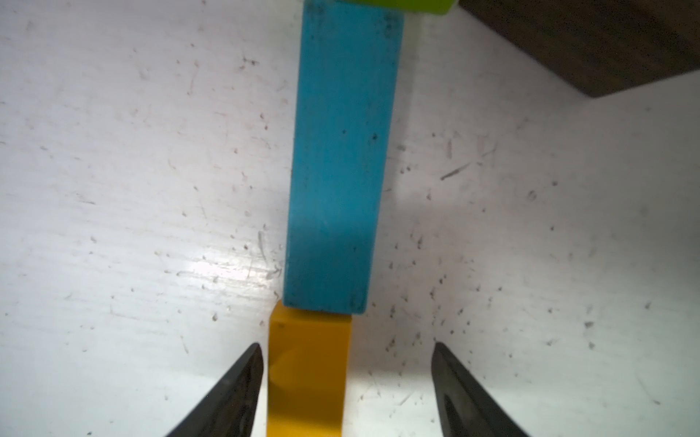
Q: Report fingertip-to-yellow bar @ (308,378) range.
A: 1.7 centimetres
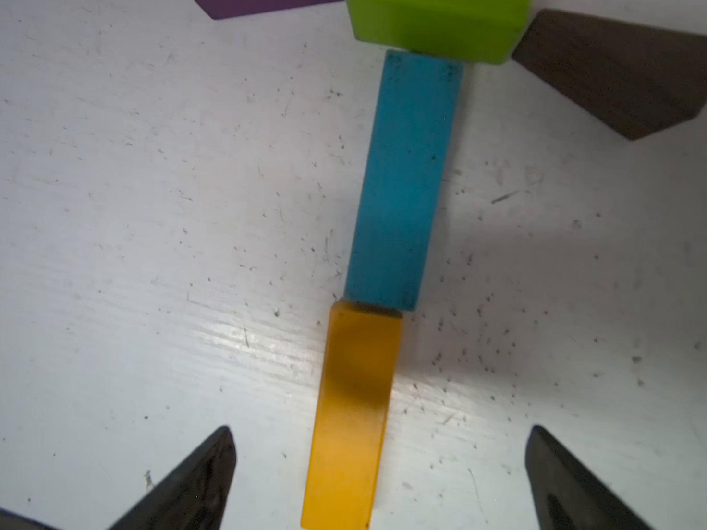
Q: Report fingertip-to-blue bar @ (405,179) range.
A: 8.4 centimetres
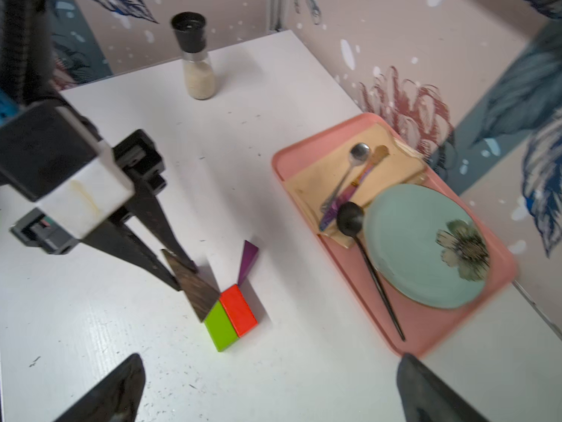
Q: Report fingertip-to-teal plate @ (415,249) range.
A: 39.3 centimetres
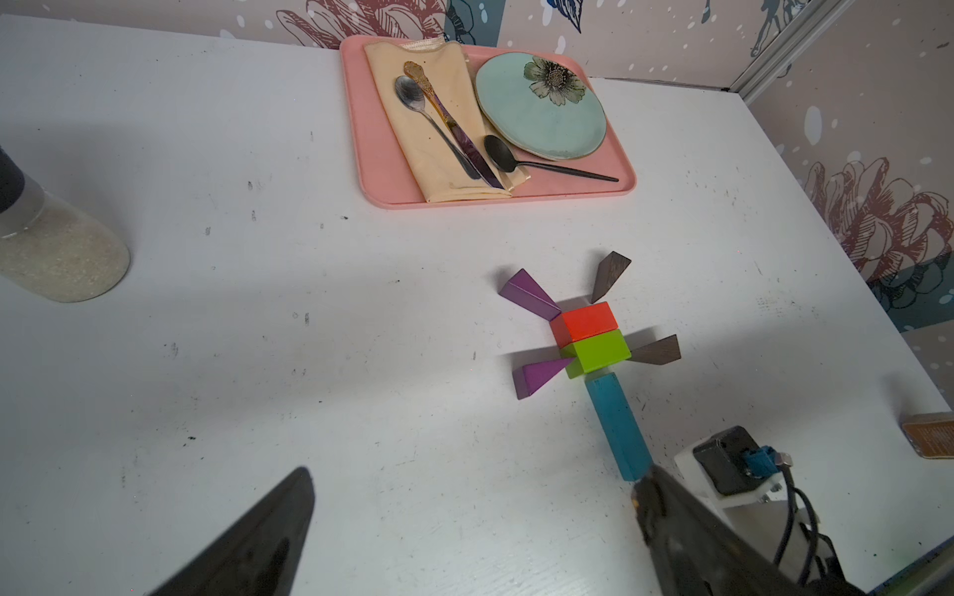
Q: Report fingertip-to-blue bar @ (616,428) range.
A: 27.6 centimetres
